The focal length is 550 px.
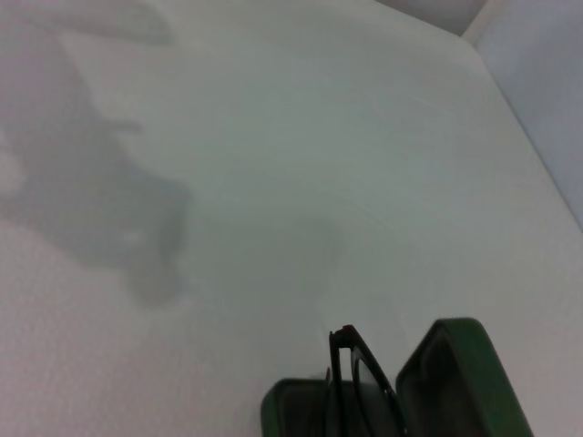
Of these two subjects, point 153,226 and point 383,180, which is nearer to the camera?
point 153,226

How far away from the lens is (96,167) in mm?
274

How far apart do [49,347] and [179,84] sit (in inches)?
7.53

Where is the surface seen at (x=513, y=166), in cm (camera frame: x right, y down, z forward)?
(18.5, -4.6, 47.6)

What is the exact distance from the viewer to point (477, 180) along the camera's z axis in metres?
0.432

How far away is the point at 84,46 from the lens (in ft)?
1.091

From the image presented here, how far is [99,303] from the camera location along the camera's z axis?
0.228 metres

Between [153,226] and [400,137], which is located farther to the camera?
[400,137]

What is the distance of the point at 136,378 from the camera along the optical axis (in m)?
0.214

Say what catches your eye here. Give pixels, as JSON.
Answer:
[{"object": "glasses", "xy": [351, 377]}]

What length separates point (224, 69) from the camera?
0.376 metres

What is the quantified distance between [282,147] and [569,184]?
0.264 metres

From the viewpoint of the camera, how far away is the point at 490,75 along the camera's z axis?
1.925 ft

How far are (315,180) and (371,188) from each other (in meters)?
0.042

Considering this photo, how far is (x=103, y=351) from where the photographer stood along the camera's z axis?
216 mm

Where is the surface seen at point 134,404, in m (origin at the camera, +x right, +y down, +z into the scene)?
(-0.061, 0.069, 0.208)

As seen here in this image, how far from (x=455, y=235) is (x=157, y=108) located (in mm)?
207

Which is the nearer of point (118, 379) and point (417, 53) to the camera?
point (118, 379)
